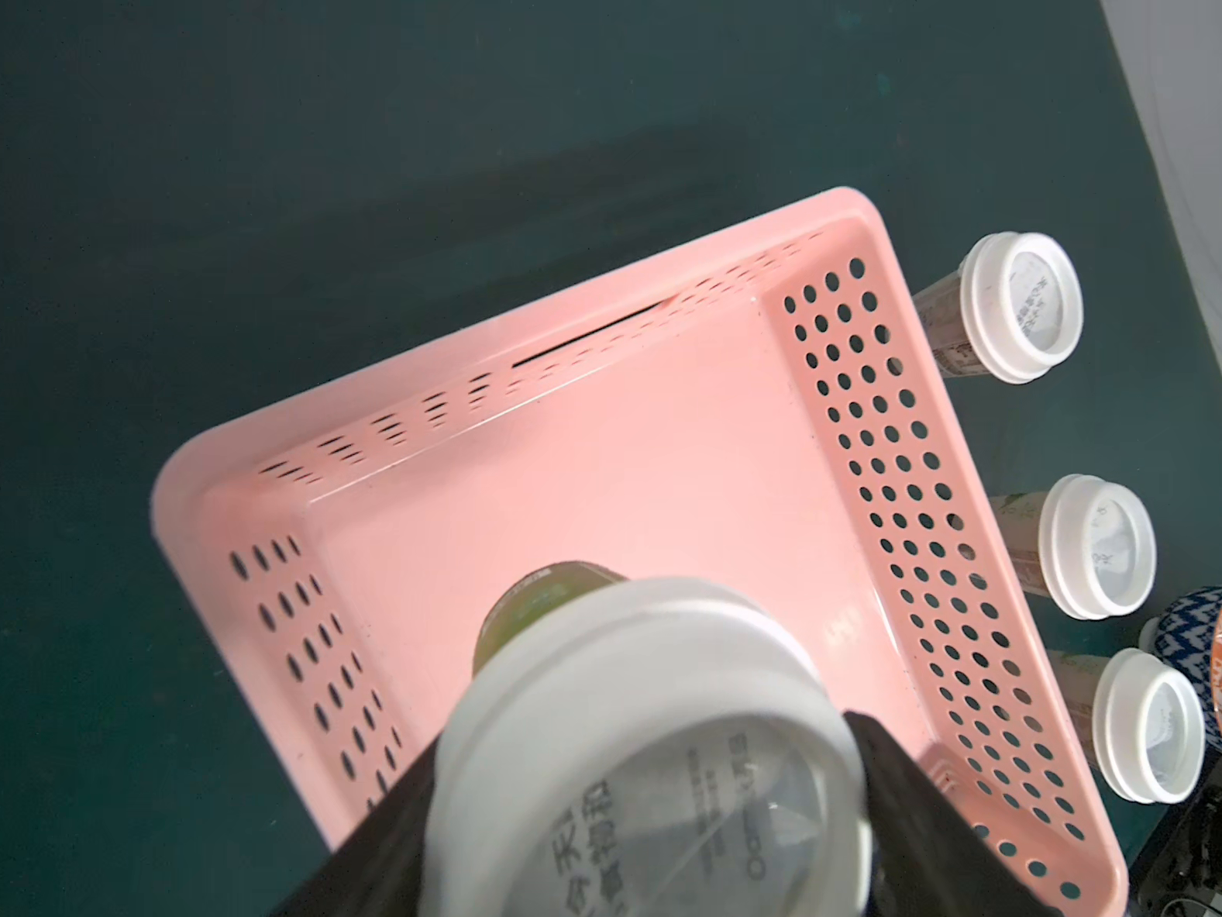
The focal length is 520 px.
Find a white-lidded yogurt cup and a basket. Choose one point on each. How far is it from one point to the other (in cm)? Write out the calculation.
White-lidded yogurt cup: pixel (1001, 315), depth ≈ 24.4 cm
Basket: pixel (701, 418), depth ≈ 26.0 cm
Difference in the image plane ≈ 14.6 cm
Depth difference = 26.0 - 24.4 = 1.6 cm
Straight-line distance = √(difference in the image plane² + depth difference²) = √(14.6² + 1.6²) = 14.7 cm
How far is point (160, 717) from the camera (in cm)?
17.9
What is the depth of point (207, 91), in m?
0.20
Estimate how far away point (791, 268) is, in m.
0.25
